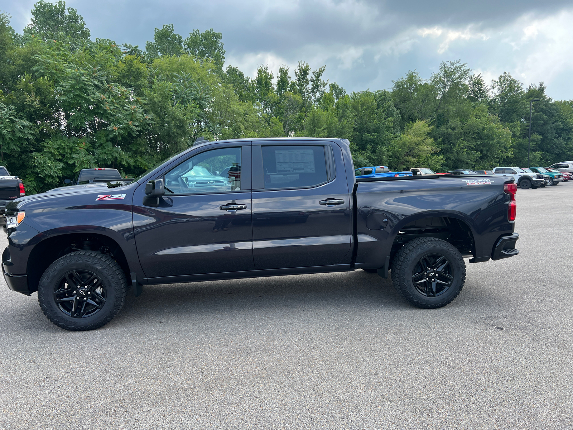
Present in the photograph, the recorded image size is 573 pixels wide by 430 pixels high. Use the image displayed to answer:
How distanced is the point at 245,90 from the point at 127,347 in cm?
5287

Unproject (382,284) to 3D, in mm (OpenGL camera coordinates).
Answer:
(1365, -989, -5227)

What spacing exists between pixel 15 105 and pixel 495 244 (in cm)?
2262

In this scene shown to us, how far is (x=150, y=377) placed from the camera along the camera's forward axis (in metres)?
2.89

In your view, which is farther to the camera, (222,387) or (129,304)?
(129,304)

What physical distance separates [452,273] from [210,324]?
9.07 ft

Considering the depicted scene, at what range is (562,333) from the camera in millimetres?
3508

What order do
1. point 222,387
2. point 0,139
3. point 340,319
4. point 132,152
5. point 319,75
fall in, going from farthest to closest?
point 319,75 → point 132,152 → point 0,139 → point 340,319 → point 222,387

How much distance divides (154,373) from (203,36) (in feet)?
206

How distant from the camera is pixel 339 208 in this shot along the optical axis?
4035 millimetres

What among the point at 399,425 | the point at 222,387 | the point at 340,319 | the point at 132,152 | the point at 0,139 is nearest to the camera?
the point at 399,425

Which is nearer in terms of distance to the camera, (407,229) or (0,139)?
(407,229)

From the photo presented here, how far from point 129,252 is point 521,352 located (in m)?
3.76

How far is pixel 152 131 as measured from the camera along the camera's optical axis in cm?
2122

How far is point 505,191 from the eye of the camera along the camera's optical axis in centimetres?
431

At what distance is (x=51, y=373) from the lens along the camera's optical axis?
2.99 metres

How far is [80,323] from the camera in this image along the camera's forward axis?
12.4 feet

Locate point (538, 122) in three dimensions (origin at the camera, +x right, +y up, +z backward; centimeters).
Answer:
(4244, 1551, -6194)

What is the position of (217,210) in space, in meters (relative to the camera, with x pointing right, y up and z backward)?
(-0.73, 0.05, -3.86)

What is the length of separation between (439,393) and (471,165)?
5074cm

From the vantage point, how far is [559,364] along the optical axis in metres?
2.96

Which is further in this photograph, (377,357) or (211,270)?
(211,270)

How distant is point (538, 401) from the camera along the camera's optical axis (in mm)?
2484
